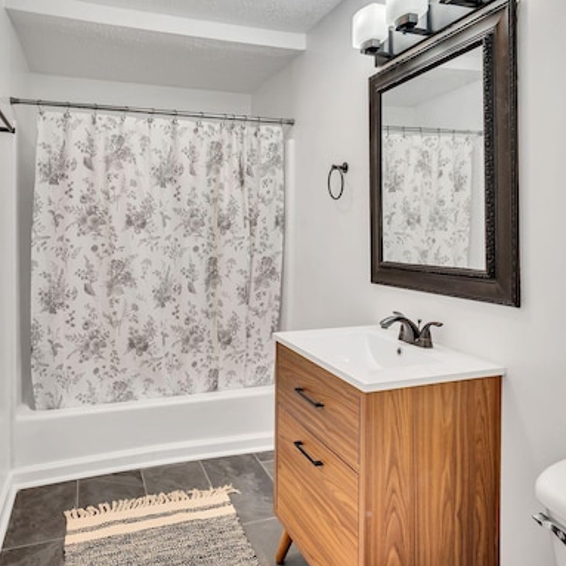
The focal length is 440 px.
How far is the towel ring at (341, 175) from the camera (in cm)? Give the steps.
Edges: (342, 162), (335, 200)
Physical span ≈ 19.2 cm
Apparent span = √((342 - 335)² + (200 - 162)²) = 39 px
Depth = focal length · physical span / apparent span = 440 · 19.2 / 39 = 216.6 cm
